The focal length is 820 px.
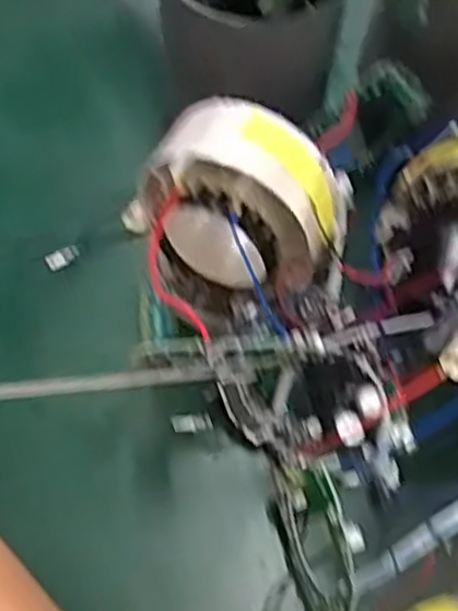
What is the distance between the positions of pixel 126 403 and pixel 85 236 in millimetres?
81

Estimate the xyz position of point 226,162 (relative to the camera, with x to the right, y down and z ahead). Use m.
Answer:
(-0.001, -0.045, 0.267)

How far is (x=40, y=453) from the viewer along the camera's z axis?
339 mm

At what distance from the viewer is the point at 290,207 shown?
27.5 cm

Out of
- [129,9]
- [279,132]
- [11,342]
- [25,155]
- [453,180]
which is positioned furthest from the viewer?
[129,9]

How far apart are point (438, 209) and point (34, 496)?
200mm

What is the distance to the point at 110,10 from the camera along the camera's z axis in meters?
0.47

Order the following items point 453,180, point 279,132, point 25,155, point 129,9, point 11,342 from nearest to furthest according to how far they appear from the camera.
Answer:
point 279,132 < point 453,180 < point 11,342 < point 25,155 < point 129,9

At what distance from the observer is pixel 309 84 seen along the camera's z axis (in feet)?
1.14

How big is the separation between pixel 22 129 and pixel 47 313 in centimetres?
11.2

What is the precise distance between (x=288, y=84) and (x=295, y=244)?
0.09 meters

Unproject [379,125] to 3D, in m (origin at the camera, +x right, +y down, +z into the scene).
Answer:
(0.069, -0.081, 0.377)

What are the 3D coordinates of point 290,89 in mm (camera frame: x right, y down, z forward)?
(26, -89, 347)

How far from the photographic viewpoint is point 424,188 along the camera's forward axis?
1.074 ft

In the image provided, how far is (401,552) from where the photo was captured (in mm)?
253

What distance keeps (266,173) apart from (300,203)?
16 millimetres

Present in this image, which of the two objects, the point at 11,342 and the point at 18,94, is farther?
the point at 18,94

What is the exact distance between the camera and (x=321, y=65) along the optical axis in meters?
0.34

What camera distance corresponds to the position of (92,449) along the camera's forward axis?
34.0 cm

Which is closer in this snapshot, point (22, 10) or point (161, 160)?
point (161, 160)

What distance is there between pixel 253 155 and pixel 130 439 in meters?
0.14

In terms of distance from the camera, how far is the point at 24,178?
1.345 ft
